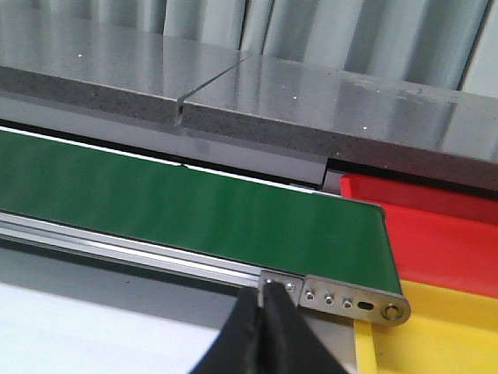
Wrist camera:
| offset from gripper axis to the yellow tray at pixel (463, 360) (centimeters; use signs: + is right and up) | (16.8, -18.4) |
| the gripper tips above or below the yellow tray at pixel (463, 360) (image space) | above |
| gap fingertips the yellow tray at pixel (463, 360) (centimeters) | 32.0 |
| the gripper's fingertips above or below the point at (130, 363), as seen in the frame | above |
